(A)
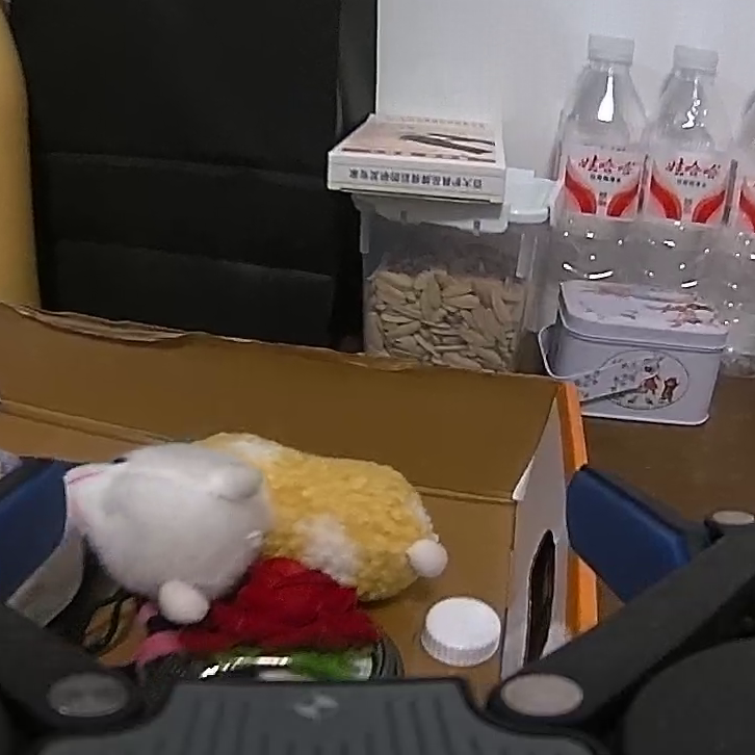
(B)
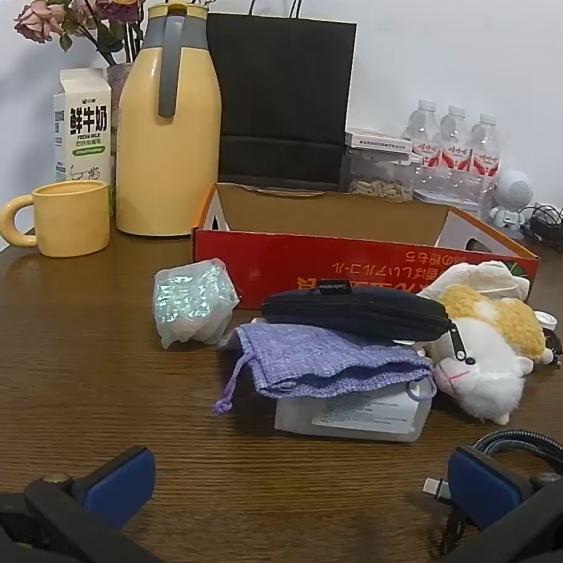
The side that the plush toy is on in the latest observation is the right.
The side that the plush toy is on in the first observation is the left.
